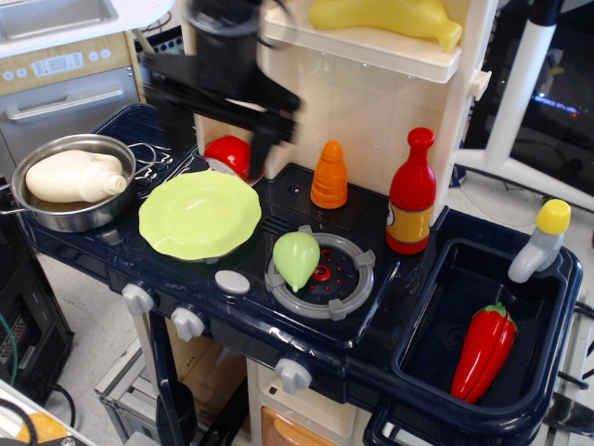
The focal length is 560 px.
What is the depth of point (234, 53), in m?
0.31
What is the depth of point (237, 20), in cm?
29.7
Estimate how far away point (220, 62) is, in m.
0.32
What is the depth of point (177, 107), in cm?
35.6
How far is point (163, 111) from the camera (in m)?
0.36
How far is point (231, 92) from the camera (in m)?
0.33
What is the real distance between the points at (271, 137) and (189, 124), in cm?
7.4
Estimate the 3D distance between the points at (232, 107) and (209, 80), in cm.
2.9
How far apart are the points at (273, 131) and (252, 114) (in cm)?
2.1
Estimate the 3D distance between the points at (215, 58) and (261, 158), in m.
0.07
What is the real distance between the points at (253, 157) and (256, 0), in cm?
10.4
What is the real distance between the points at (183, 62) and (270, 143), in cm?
7.4
